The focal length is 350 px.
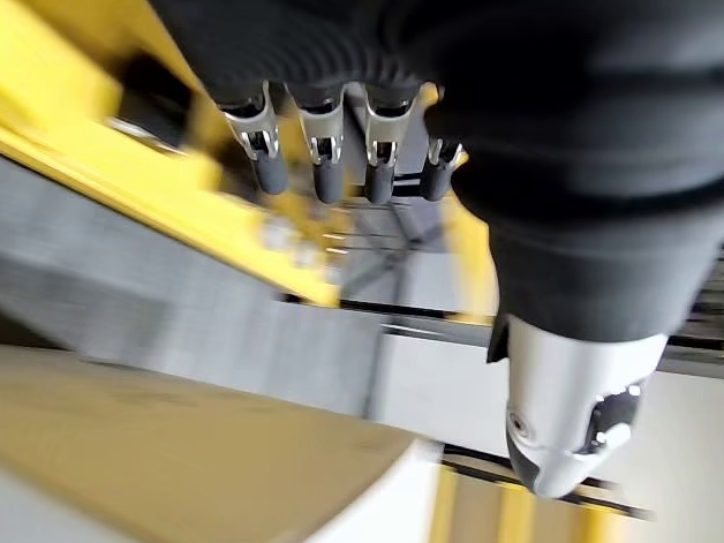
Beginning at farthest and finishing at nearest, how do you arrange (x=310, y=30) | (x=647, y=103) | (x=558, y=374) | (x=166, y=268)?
(x=166, y=268)
(x=558, y=374)
(x=310, y=30)
(x=647, y=103)

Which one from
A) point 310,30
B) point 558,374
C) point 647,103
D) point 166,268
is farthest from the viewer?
point 166,268

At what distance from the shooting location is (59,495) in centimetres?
11.9

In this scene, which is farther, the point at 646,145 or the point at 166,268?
the point at 166,268

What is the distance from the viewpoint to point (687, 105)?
4.0 cm

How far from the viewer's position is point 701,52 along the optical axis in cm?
3.7

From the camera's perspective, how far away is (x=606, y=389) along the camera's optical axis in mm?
86

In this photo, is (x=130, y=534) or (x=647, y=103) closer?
(x=647, y=103)

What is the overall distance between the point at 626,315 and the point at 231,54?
9.7 cm

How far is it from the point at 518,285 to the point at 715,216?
0.03 meters

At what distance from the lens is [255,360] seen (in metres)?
1.07

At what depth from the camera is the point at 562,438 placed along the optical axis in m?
0.11

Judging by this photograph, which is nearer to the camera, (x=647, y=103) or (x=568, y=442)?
(x=647, y=103)

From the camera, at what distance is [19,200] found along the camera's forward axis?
545 millimetres

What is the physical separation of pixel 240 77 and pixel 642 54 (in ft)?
0.25

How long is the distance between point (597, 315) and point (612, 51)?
5.1 centimetres

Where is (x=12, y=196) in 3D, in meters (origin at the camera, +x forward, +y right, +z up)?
(0.536, -0.526, 0.112)

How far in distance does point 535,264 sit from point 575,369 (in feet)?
0.14

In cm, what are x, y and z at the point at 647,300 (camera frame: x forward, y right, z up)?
(6.5, 5.5, -0.6)

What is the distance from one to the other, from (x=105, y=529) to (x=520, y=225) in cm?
14.6

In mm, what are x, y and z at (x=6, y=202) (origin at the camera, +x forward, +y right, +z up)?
(531, -531, 103)

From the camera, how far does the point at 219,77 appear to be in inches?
3.28

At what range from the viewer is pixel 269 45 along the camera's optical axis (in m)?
0.07
